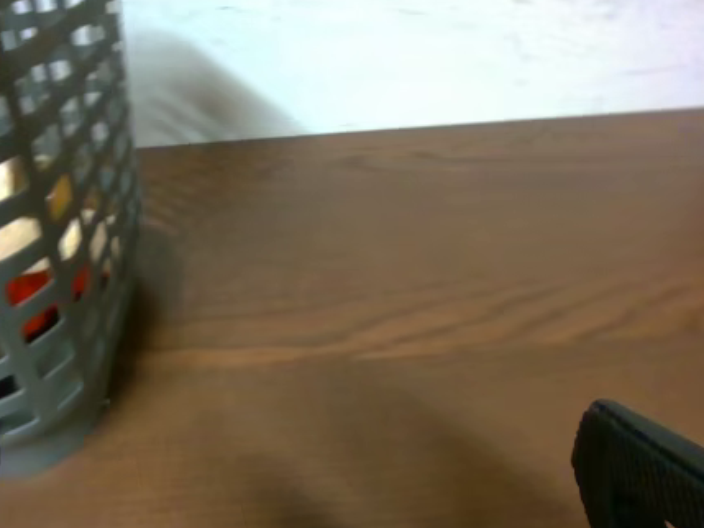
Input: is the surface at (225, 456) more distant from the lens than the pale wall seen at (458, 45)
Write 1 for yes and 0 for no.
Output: 0
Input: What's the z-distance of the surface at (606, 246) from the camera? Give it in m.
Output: 0.441m.
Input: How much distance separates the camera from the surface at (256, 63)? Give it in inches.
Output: 22.3in.
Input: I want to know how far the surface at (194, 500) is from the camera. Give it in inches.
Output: 10.2in.
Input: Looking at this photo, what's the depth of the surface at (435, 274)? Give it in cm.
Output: 40.9cm.
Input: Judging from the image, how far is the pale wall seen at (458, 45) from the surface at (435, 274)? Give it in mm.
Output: 309mm.
